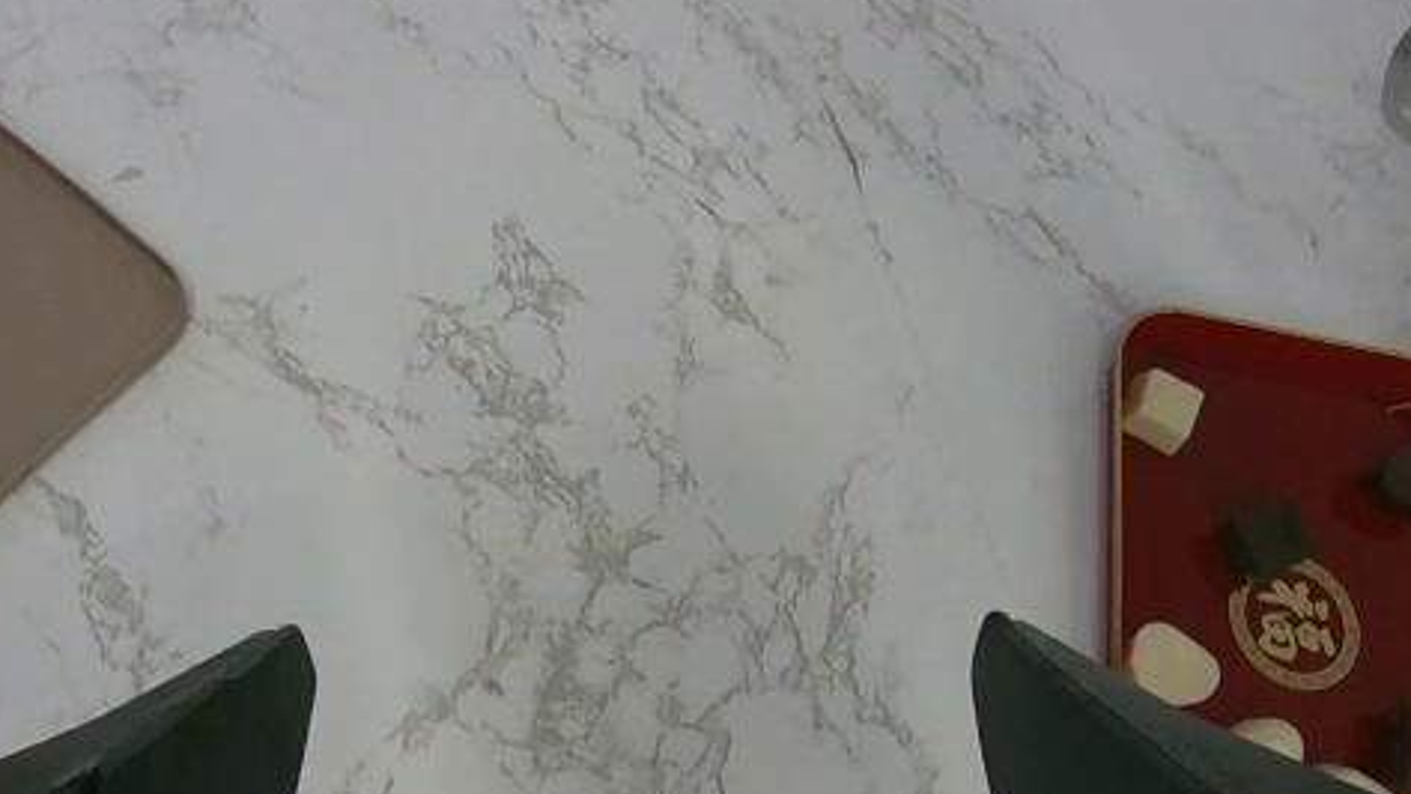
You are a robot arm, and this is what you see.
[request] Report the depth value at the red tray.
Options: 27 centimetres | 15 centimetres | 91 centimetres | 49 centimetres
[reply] 49 centimetres
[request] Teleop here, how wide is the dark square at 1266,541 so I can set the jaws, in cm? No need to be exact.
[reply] 3 centimetres
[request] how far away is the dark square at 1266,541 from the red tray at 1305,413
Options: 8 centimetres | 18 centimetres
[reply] 8 centimetres
